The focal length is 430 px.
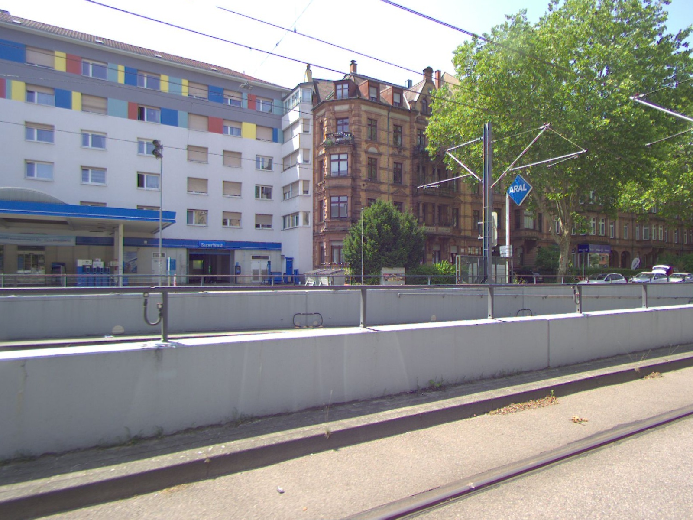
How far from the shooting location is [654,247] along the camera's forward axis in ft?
204

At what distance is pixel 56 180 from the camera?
110 ft

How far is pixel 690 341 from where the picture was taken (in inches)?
322

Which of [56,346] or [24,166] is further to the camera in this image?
[24,166]

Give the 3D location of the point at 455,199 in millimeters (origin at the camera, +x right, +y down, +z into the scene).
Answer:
(11123, -5857, 43432)

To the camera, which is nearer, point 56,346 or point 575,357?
point 575,357

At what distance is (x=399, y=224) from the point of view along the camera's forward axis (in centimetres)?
3284

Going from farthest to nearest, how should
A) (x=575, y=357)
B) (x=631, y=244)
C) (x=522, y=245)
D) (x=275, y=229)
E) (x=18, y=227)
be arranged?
(x=631, y=244), (x=522, y=245), (x=275, y=229), (x=18, y=227), (x=575, y=357)

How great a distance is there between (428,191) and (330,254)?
1113 cm

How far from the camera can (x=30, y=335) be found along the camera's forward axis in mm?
9391

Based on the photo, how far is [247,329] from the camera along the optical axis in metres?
11.3

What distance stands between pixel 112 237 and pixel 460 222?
1271 inches

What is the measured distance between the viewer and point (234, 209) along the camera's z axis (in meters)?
41.1

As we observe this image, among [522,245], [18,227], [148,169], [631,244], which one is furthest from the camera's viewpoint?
[631,244]

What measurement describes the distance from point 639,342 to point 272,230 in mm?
37771

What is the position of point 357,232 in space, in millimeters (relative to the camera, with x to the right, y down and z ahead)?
(774, -1916, 31468)

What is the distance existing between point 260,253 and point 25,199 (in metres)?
21.0

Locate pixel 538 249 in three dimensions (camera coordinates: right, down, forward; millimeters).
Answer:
(20539, -1039, 45814)

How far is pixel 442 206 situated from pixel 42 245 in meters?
34.4

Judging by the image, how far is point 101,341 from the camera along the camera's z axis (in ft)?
30.8

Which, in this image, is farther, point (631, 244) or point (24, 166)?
point (631, 244)

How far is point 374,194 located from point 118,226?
67.2 ft

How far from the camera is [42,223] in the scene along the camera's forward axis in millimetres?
32533
